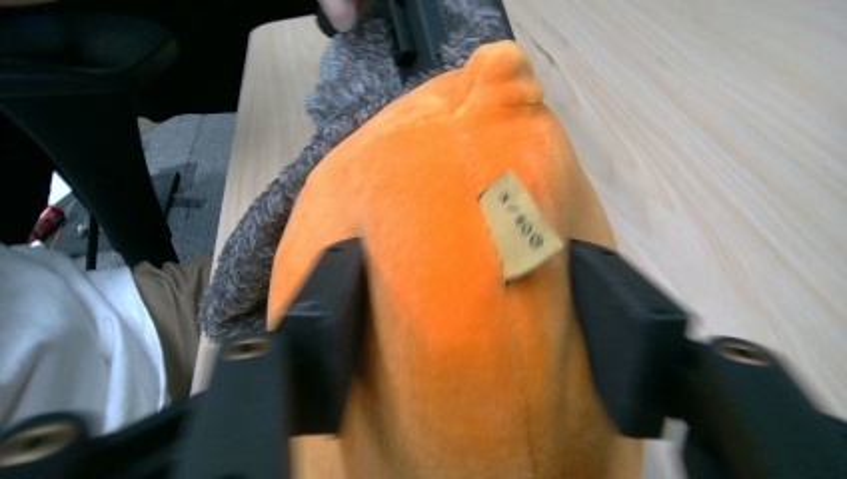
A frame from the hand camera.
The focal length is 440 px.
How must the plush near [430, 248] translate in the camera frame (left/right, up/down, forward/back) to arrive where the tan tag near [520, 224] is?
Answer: Right: 0.7 inches, up: 0.2 inches and back: 0.0 inches.
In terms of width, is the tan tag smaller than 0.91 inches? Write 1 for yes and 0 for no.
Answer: 1
